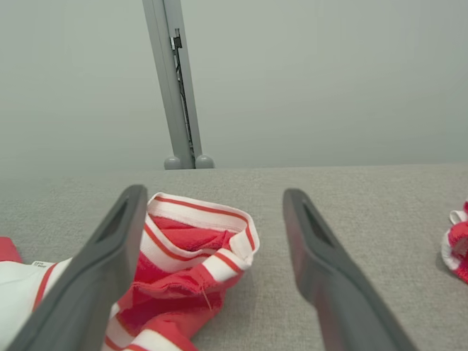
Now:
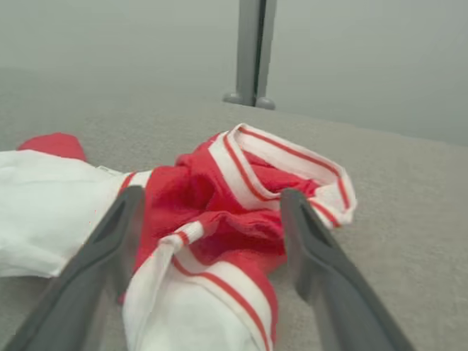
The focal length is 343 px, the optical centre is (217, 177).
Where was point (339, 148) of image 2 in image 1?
[261, 193]
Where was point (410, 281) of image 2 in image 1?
hidden
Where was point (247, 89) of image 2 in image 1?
[184, 151]
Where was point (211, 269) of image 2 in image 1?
[136, 340]
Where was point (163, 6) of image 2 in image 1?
[89, 93]
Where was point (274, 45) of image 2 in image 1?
[198, 109]
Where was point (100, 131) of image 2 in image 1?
[34, 225]
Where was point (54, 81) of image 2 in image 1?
out of view
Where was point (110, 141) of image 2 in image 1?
[45, 233]
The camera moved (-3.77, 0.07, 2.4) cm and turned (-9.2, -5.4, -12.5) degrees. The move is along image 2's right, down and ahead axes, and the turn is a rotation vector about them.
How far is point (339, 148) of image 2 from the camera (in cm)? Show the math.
Same point in image 1: (261, 193)
Lens distortion: small
Corrected for the turn = (261, 193) rotated by (9.2, 5.4, 12.5) degrees = (296, 151)
Disparity in x = 296 - 339 = -43 px
Pixels from centre = 296 - 217 = 79 px
Depth = (focal length × move right - pixels from centre × move ahead) / disparity = (343 × (-3.77) - 79 × 2.4) / (-43) = (-1293.11 - 189.6) / (-43) = -1482.71 / (-43) = 34.5 cm
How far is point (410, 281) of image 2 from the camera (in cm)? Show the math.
Same point in image 1: hidden, so can't triangulate
Estimated depth ≈ 21.5 cm
